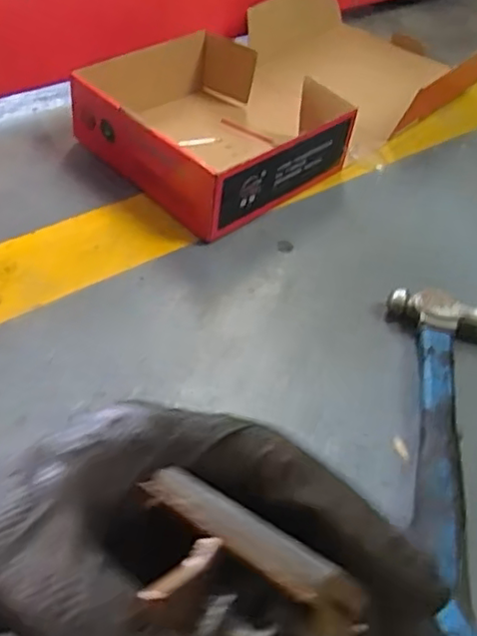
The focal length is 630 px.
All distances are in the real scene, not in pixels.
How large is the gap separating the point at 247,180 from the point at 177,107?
27.7 centimetres

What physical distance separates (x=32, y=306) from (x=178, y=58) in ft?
1.380

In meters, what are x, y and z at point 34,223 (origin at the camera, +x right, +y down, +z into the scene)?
(-0.223, -0.103, 0.663)

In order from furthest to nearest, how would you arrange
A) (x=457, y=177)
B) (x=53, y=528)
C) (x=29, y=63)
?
(x=457, y=177), (x=29, y=63), (x=53, y=528)

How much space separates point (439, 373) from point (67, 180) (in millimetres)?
454

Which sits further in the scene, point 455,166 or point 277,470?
point 455,166

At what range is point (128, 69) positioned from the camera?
77.5cm

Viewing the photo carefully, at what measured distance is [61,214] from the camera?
0.680m

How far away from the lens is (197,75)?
2.812ft

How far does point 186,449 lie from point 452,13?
1.216 meters

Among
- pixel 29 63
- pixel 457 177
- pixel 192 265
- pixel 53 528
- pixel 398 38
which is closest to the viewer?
pixel 53 528

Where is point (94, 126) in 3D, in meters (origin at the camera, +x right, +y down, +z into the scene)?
(-0.171, -0.228, 0.715)

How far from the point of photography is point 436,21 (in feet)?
3.657

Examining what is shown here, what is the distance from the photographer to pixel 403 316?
620 millimetres

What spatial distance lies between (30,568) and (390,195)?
0.675 meters

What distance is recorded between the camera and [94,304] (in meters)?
0.609

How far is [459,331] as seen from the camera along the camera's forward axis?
2.004ft

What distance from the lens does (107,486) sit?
0.186 metres

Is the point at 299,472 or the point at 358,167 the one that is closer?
the point at 299,472

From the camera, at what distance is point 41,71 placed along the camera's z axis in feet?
2.385

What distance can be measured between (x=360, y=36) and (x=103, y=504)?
0.980m

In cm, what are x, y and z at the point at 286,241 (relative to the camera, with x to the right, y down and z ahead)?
(5.2, -8.5, 68.7)

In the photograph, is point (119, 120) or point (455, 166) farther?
point (455, 166)
